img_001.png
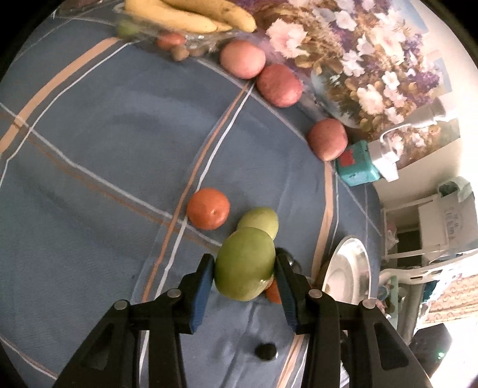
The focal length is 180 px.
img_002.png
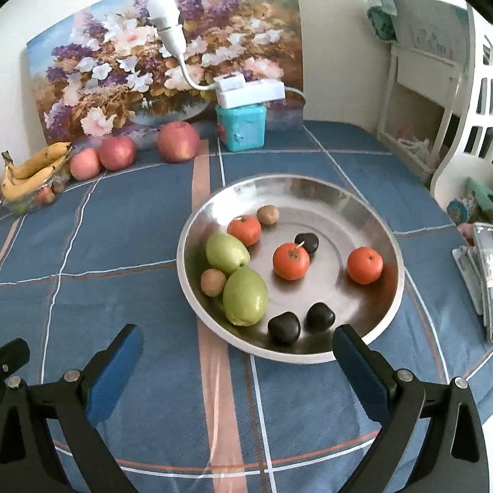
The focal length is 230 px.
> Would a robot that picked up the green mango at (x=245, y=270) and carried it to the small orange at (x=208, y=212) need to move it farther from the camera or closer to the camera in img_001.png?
farther
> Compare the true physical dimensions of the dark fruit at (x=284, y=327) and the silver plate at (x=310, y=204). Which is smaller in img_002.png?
the dark fruit
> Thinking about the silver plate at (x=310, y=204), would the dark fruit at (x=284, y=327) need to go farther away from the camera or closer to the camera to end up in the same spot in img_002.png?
farther
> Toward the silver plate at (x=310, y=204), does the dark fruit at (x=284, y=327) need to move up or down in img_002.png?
up
